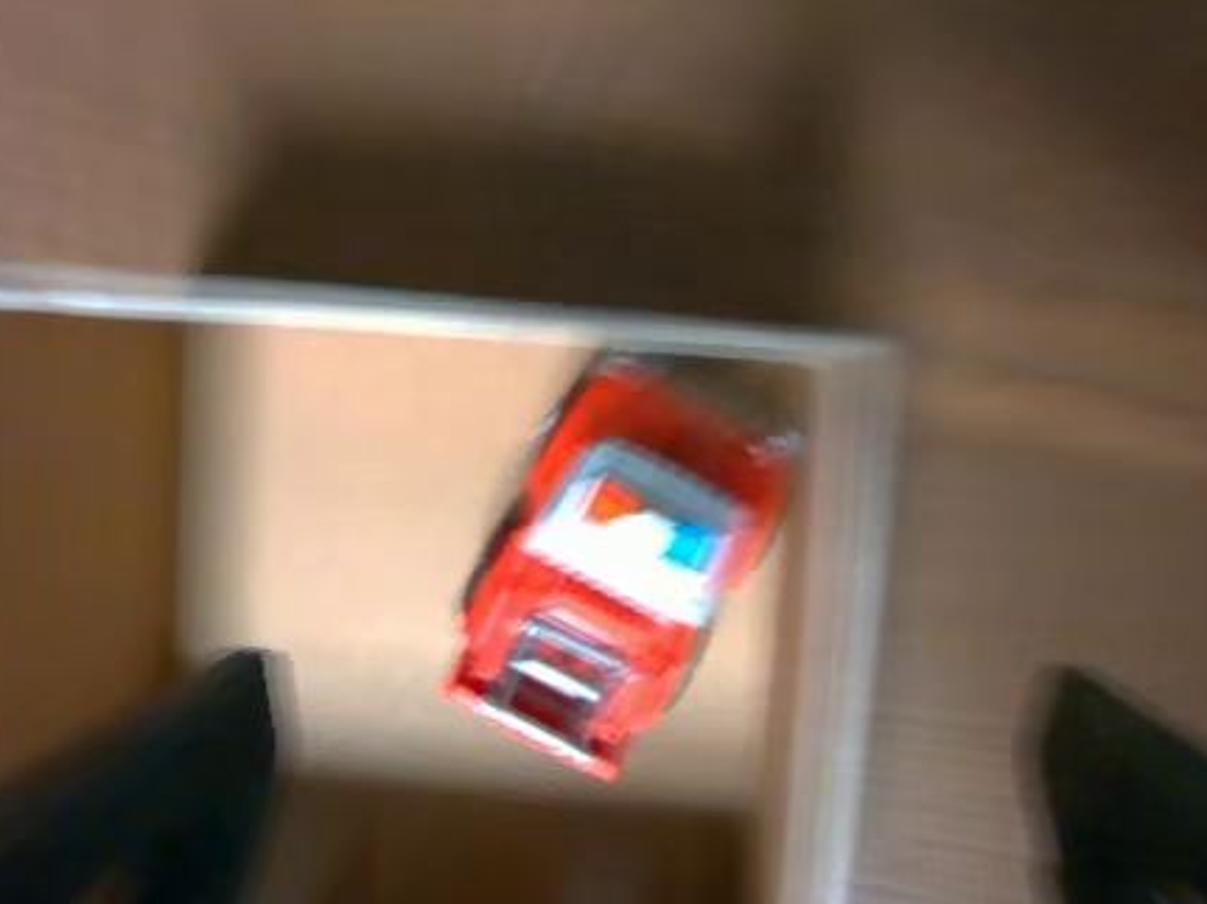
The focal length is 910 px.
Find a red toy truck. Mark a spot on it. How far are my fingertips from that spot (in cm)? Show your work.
Where the fingertips would meet: pixel (642, 732), depth ≈ 9.5 cm
Red toy truck: pixel (631, 538), depth ≈ 20.6 cm
Ahead = object depth - fingertip depth = 20.6 - 9.5 = 11.1 cm
Right of the fingertips ≈ -0.3 cm
Down from the fingertips ≈ -0.3 cm
Distance = √(ahead² + right² + down²) = √(11.1² + (-0.3)² + (-0.3)²) = 11.1 cm
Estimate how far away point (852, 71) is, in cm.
27.0
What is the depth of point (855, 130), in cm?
27.1
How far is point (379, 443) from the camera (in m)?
0.28
